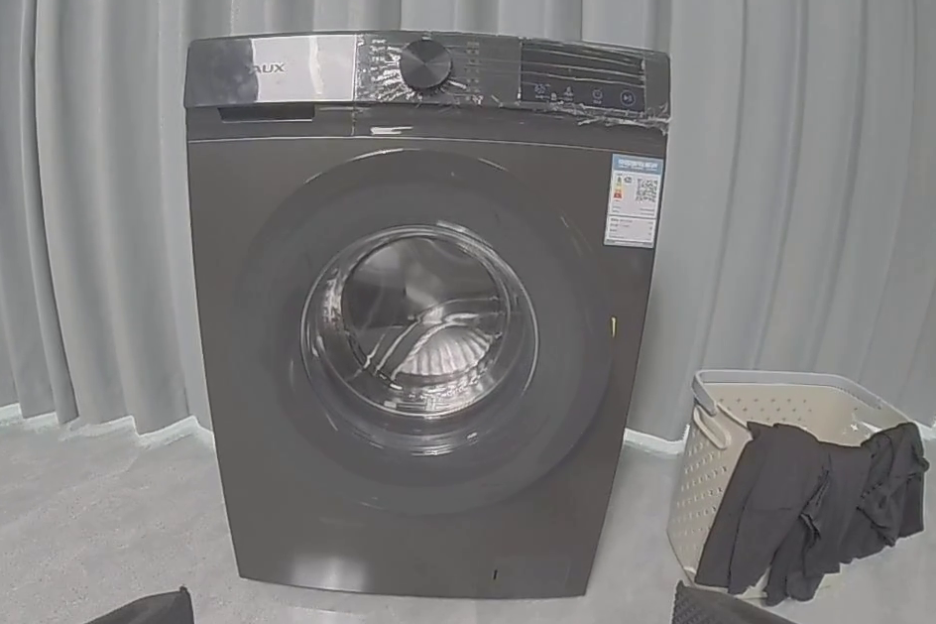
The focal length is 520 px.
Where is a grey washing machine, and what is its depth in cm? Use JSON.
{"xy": [425, 224], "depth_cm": 58.8}
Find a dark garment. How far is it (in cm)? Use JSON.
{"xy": [802, 510], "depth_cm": 62.8}
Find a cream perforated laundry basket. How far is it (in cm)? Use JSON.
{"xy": [835, 410], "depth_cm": 86.7}
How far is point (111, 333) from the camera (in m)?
1.238
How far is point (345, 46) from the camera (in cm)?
54.3
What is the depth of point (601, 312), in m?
0.595
